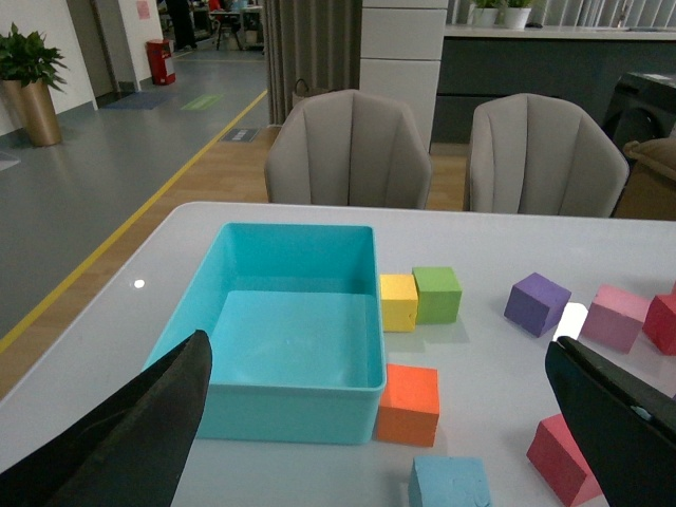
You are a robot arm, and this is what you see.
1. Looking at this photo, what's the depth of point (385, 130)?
Point (385, 130) sits about 98.9 cm away.
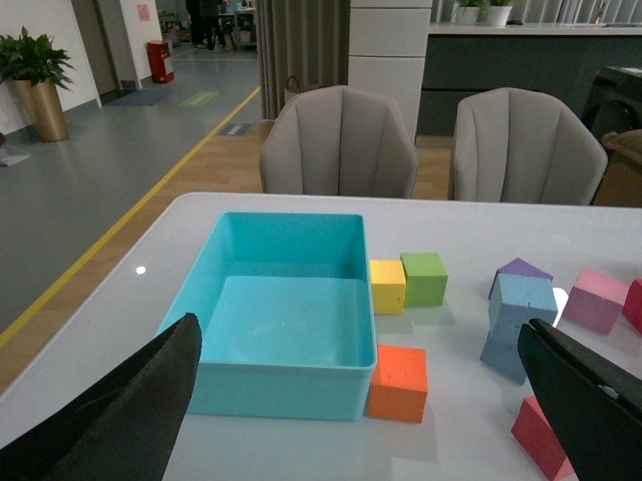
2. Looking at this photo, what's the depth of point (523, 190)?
Point (523, 190) sits about 108.1 cm away.
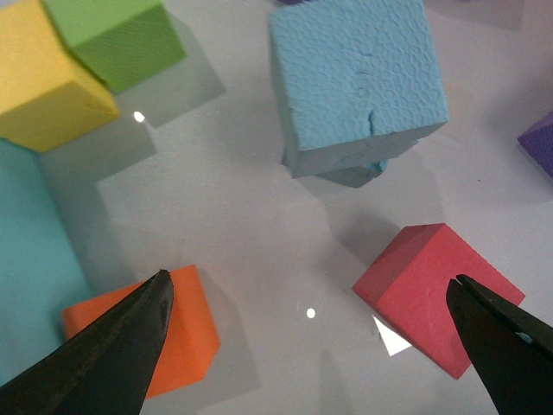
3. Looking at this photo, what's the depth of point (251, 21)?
Point (251, 21) sits about 26.0 cm away.
